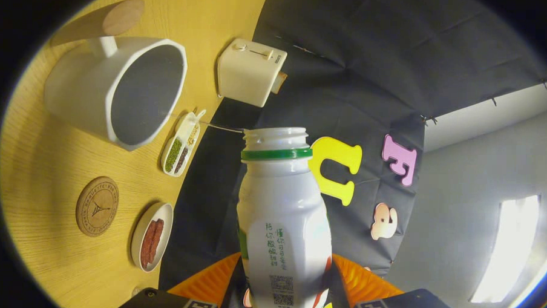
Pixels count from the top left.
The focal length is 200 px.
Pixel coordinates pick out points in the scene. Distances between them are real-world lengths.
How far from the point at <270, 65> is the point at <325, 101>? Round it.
52 cm
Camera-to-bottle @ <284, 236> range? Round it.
8 cm
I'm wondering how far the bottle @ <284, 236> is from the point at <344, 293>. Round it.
5 cm
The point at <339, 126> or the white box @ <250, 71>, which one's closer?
The white box @ <250, 71>
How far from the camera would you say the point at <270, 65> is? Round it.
49 cm
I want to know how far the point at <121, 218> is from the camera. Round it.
26 cm
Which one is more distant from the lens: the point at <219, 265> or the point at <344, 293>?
The point at <219, 265>
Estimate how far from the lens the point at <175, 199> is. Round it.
59 cm
